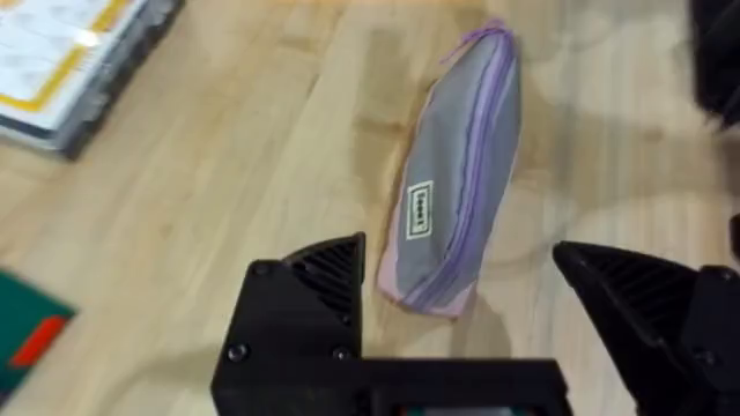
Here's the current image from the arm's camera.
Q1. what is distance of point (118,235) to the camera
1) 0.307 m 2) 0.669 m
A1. 1

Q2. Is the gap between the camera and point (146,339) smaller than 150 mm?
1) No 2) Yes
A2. 1

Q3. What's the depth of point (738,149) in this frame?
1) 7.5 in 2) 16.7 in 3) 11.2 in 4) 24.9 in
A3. 2

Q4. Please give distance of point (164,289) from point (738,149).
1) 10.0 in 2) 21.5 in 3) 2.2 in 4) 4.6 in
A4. 2

